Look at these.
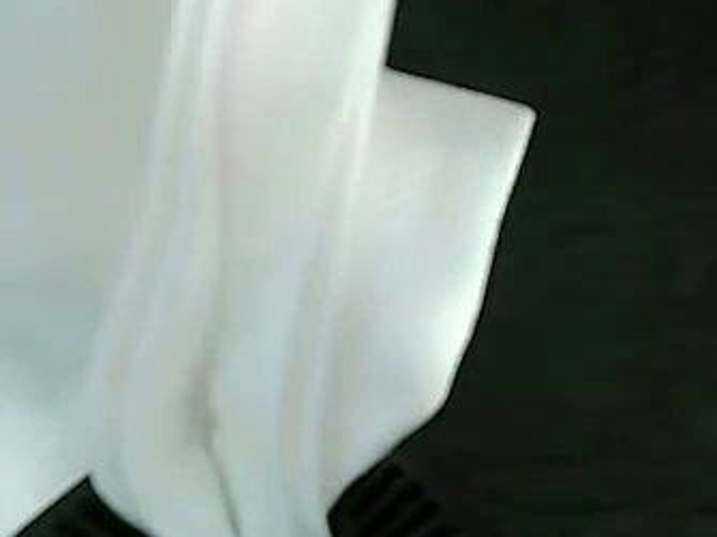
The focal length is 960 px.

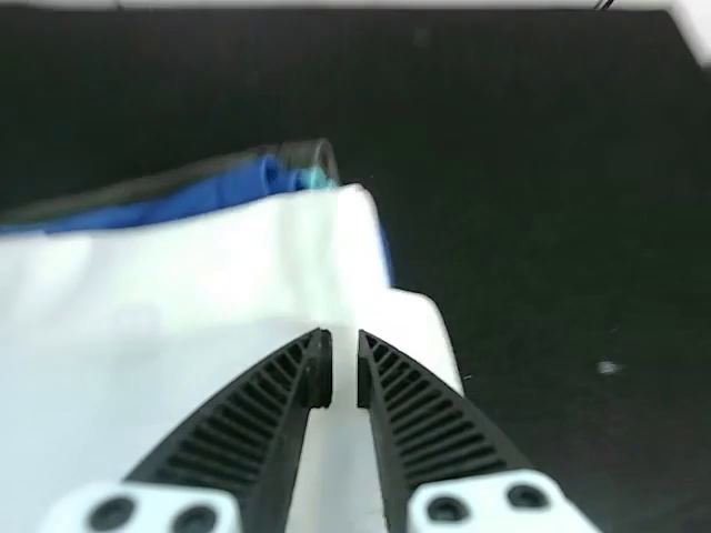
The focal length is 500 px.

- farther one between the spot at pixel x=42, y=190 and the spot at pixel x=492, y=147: The spot at pixel x=492, y=147
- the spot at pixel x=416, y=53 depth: 0.253 metres
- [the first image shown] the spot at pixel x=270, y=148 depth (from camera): 0.123 metres
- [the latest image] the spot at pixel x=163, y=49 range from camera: 0.226 metres
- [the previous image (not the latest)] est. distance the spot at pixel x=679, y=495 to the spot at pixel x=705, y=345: 0.027 metres
